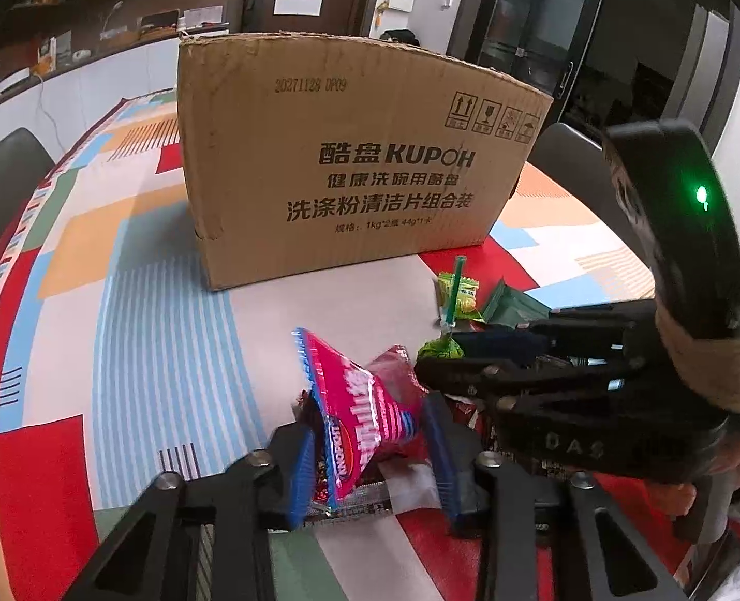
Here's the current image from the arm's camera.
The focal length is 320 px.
Q: checking depth order, the pink snack packet @ column 365, row 412 or the tabletop @ column 161, row 340 nearer the camera?
A: the pink snack packet
Q: please estimate depth for pixel column 506, row 470
A rough figure will do.
A: about 7 cm
Q: Along the viewing direction, how far away is pixel column 510, row 566? A rough figure will do.
A: about 4 cm
Q: Looking at this photo, what's the depth of pixel column 289, row 444? A rough figure will do.
A: about 8 cm
Q: farther from camera: pixel column 627, row 252 than pixel column 498, row 196? True or false?
A: true
